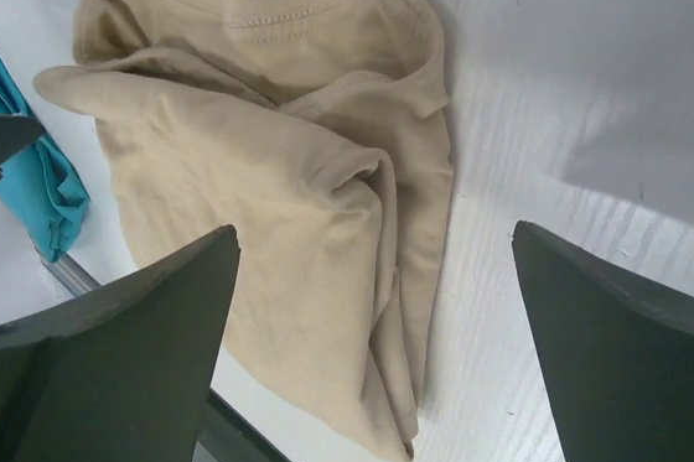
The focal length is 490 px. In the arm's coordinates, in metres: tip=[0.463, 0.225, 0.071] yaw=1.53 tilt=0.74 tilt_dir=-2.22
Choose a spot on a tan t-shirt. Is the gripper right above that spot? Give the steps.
Tan t-shirt: pixel (279, 185)
Spot straight below the gripper: (452, 177)
Gap right in the picture ~ -0.044 m
Gap up in the picture ~ 0.003 m
Picture right, in the arm's axes = (cos(yaw), sin(yaw)) = (cos(1.53), sin(1.53)) = (0.041, 0.999)
Picture up, in the arm's axes = (-sin(yaw), cos(yaw)) = (-0.999, 0.041)
Move = gap right * picture right + gap up * picture up = -0.044 * (0.041, 0.999) + 0.003 * (-0.999, 0.041) = (-0.005, -0.044) m
Target = tip + move = (0.463, 0.225) + (-0.005, -0.044) = (0.458, 0.181) m
Length of the move = sqrt((-0.005)**2 + (-0.044)**2) = 0.044 m
Lined up (within 0.02 m)? 0.044 >= 0.02, so no
